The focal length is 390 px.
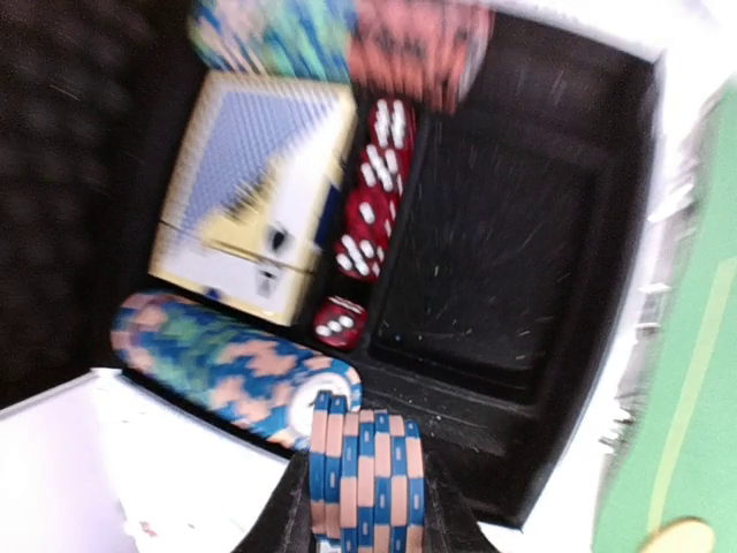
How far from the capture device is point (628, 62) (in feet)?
0.381

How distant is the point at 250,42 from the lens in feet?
0.432

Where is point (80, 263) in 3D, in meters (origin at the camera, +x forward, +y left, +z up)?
(0.145, 0.129, 0.004)

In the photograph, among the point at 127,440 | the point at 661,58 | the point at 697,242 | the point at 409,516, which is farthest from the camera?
the point at 127,440

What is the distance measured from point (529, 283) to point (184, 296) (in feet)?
0.477

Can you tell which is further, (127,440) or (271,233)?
(127,440)

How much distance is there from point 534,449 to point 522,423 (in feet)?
0.061

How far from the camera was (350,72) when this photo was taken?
0.431 ft

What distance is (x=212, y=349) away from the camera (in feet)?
0.462

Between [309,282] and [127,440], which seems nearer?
[309,282]

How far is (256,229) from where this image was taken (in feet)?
0.470

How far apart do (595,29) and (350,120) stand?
105 millimetres

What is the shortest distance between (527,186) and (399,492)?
122 millimetres

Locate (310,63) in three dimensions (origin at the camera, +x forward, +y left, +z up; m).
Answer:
(0.133, 0.021, 0.078)

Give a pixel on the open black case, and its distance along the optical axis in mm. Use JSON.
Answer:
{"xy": [495, 265], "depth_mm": 149}

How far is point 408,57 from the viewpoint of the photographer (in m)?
0.119

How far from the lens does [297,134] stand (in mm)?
141

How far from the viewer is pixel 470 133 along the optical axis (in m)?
0.141
